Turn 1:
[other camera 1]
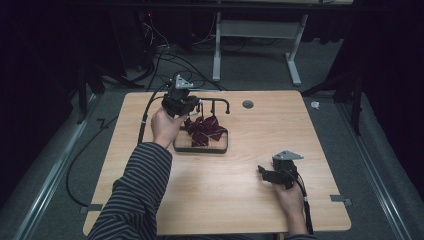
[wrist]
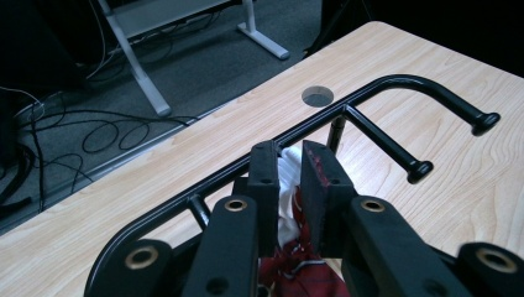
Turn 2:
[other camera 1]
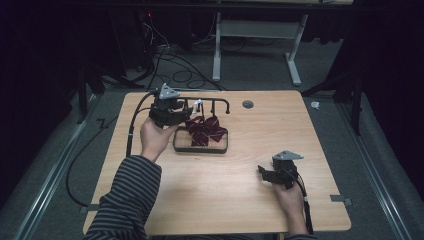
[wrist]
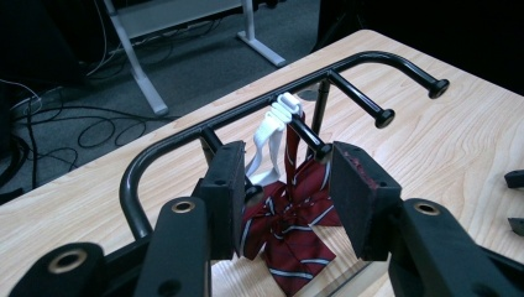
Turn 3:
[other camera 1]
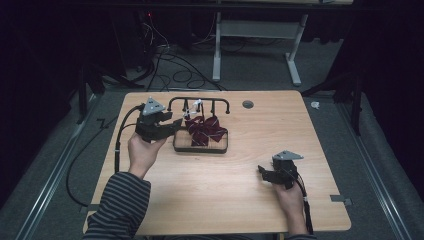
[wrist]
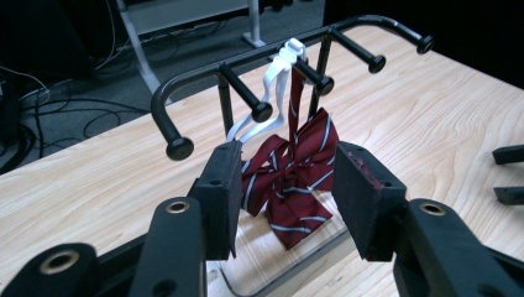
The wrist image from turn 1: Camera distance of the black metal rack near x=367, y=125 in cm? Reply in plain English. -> From the look of it, the black metal rack near x=367, y=125 is 13.1 cm from the camera.
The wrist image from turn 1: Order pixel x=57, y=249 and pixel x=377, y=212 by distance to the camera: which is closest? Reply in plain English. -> Looking at pixel x=57, y=249 and pixel x=377, y=212, the camera sits closer to pixel x=377, y=212.
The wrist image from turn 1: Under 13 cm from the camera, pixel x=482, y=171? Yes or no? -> no
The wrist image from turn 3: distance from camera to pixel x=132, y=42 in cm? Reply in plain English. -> Pixel x=132, y=42 appears at a camera distance of 142.6 cm.
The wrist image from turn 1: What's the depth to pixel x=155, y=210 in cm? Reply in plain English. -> The estimated depth of pixel x=155, y=210 from the camera is 10.1 cm.
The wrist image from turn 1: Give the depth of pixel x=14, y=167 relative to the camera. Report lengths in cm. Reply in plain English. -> From the look of it, pixel x=14, y=167 is 123.2 cm from the camera.
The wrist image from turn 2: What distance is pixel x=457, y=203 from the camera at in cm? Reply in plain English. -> Pixel x=457, y=203 is at a depth of 31.4 cm.
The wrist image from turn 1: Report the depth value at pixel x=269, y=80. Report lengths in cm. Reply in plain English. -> Along the camera's viewing axis, pixel x=269, y=80 is 45.1 cm out.
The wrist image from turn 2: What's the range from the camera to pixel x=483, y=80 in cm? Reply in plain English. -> The estimated depth of pixel x=483, y=80 from the camera is 45.2 cm.
